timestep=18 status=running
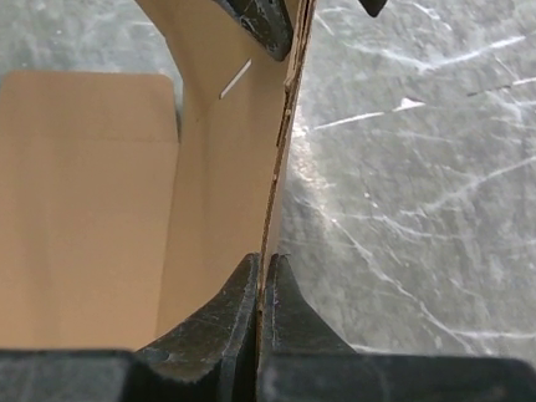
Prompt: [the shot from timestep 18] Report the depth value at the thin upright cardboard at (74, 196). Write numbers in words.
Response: Four hundred twenty-five millimetres.

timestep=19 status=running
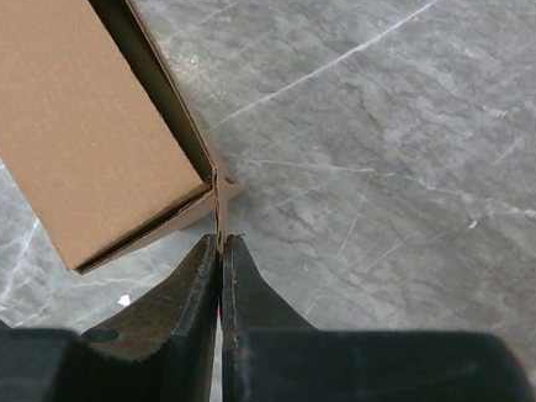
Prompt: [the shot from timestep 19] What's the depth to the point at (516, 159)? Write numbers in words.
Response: Three hundred sixty-five millimetres.

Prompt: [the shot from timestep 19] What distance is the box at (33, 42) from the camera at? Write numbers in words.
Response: One hundred sixty-six millimetres.

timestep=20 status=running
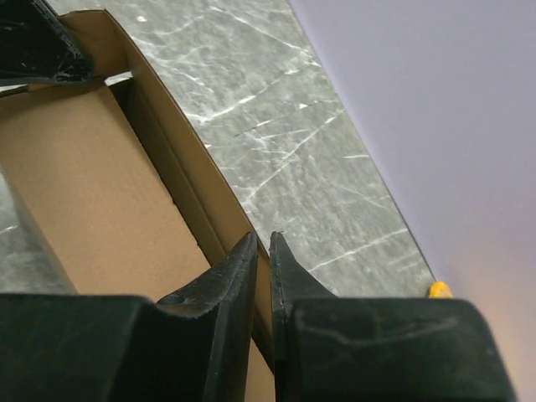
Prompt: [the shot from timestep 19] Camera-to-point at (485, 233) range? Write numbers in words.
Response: Three hundred sixty-five millimetres.

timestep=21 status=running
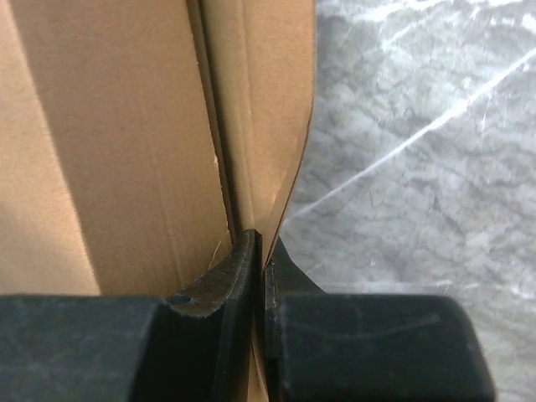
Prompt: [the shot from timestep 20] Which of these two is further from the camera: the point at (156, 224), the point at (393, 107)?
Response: The point at (393, 107).

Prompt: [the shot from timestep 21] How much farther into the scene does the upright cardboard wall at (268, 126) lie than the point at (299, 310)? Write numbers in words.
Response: Eighty-five millimetres.

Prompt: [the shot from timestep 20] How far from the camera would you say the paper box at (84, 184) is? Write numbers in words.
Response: One hundred sixty-three millimetres.

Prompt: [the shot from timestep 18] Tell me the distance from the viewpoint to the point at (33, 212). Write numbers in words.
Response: Four hundred twenty-four millimetres.

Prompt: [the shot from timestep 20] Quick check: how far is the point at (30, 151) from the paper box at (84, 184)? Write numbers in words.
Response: Twenty-seven millimetres.

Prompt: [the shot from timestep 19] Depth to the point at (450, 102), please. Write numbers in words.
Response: Three hundred sixty-three millimetres.

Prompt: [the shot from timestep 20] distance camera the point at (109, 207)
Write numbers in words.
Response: One hundred sixty-seven millimetres.

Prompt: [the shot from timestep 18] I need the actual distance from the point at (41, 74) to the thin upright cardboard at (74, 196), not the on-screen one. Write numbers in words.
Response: One hundred twenty-four millimetres.

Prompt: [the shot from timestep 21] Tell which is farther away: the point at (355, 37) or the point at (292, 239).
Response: The point at (292, 239).

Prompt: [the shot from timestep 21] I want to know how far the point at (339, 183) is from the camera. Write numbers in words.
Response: One hundred seventy-six millimetres.

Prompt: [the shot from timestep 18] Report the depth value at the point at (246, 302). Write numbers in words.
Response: One hundred three millimetres.

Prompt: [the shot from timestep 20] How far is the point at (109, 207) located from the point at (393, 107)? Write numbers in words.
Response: Four hundred eighty-five millimetres.

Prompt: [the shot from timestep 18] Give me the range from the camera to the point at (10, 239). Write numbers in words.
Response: Four hundred twenty millimetres.

